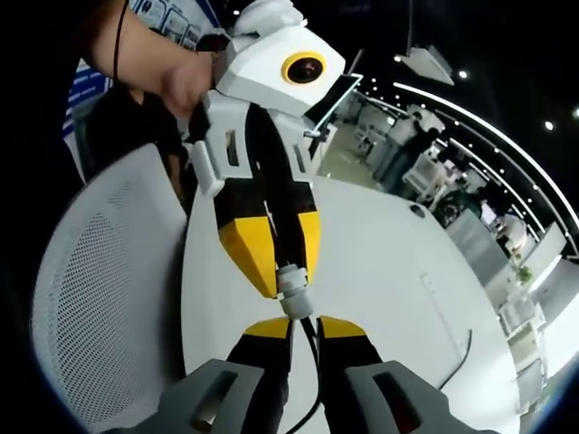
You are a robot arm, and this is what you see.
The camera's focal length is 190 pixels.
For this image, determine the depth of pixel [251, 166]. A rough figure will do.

approximately 4 inches

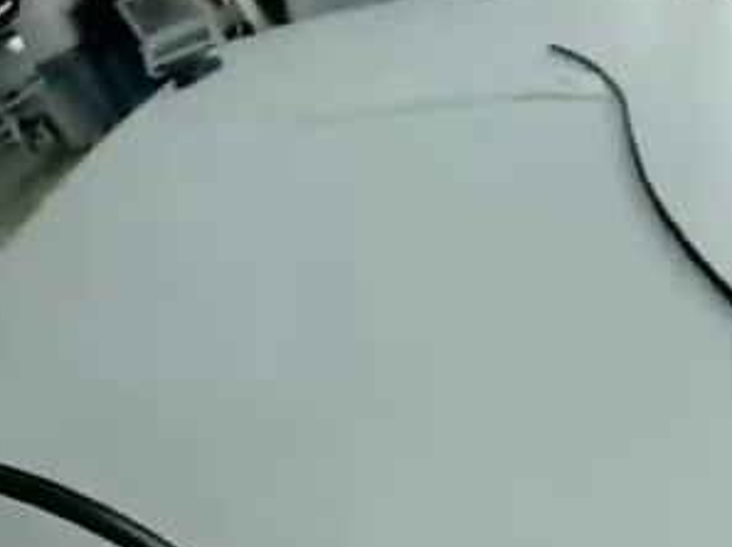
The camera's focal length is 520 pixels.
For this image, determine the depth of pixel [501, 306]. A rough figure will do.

approximately 11 inches

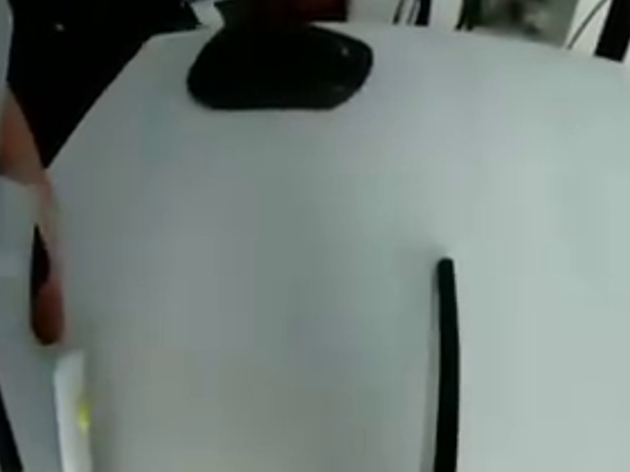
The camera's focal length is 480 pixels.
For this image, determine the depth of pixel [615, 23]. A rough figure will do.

approximately 15 inches

